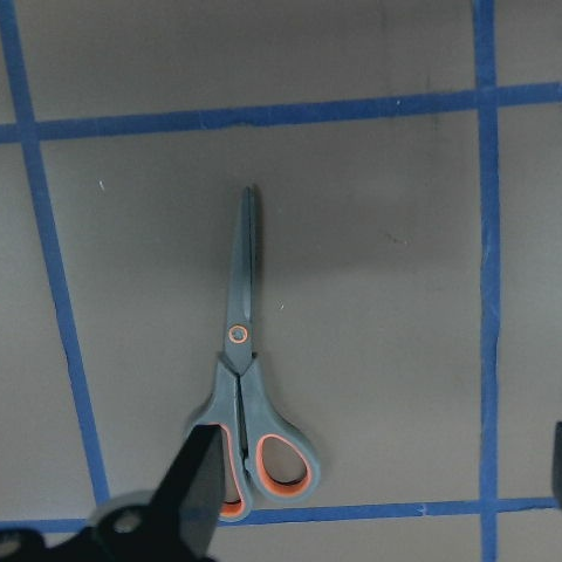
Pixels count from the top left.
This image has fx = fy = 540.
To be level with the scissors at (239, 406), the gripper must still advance 0.15 m.
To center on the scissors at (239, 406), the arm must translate left.
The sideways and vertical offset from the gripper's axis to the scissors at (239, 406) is 0.07 m to the left and 0.03 m down.
